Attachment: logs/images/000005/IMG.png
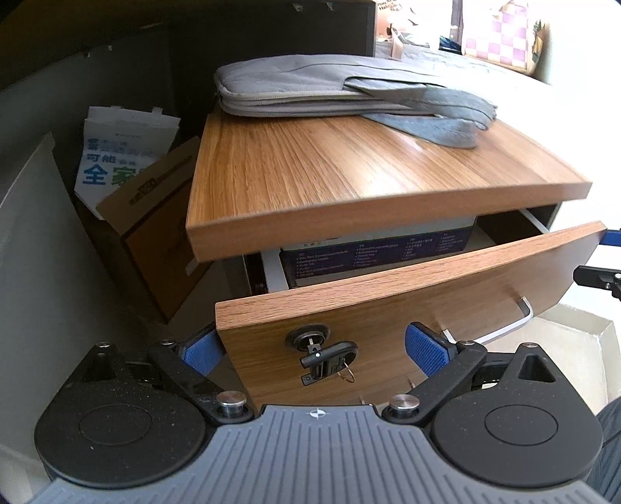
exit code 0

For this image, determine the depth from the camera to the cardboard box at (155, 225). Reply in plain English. That's 59.5 centimeters.
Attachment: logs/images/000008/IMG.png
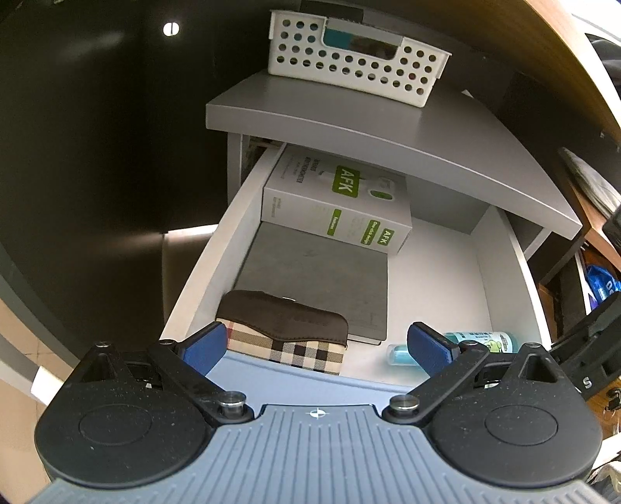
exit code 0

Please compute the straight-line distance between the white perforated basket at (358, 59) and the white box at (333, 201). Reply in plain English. roughly 16.8 centimeters
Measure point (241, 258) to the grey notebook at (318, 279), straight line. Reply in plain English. They're about 7.6 centimeters apart.
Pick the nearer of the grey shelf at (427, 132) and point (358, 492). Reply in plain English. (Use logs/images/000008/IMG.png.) Point (358, 492) is the nearer one.
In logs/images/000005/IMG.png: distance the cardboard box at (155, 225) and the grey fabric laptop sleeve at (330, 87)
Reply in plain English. Roughly 52.9 centimeters.
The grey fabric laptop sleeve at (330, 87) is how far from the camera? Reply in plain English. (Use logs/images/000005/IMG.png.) Around 24.3 centimeters.
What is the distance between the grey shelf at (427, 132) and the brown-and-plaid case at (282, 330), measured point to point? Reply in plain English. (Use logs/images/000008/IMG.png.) approx 22.8 centimeters
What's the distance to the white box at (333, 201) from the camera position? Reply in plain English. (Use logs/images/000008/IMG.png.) Looks like 29.1 centimeters.
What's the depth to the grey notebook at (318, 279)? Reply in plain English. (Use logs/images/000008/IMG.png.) I'd say 28.1 centimeters.
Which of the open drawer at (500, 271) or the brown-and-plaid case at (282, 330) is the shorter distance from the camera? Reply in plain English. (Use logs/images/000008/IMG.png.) The brown-and-plaid case is closer.
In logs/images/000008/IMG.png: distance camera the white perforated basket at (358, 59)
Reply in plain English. 27.2 centimeters, roughly.
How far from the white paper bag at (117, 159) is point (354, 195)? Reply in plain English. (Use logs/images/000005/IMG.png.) Estimated: 67.0 centimeters.
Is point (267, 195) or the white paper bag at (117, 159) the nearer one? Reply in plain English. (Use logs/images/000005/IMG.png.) Point (267, 195), I think.
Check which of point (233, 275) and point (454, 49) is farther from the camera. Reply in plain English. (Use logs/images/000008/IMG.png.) The farther one is point (454, 49).
